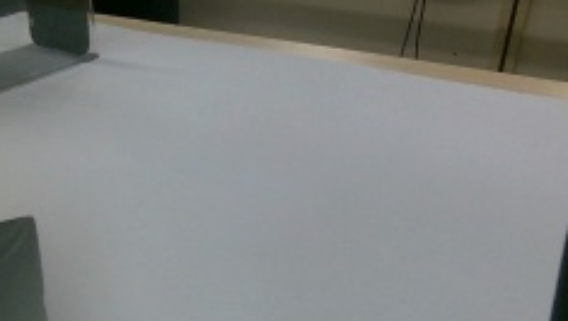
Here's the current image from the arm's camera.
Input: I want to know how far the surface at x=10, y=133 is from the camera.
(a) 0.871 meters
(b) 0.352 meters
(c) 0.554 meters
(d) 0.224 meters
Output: (b) 0.352 meters
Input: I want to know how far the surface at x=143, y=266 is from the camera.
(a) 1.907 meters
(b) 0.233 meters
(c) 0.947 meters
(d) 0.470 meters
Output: (b) 0.233 meters
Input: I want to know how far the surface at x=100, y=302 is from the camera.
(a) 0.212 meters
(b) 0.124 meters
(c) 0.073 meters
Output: (a) 0.212 meters
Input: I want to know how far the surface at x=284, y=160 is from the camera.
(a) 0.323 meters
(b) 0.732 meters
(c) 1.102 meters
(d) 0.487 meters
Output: (a) 0.323 meters
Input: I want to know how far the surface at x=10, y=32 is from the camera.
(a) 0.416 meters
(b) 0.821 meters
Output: (a) 0.416 meters
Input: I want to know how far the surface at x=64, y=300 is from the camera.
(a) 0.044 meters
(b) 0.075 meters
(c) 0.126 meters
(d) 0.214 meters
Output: (d) 0.214 meters
